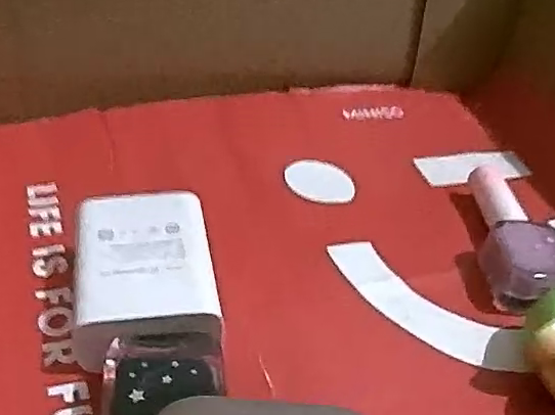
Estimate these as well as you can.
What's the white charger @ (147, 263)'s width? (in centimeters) 4.3 cm
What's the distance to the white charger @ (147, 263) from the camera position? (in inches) 7.6 in
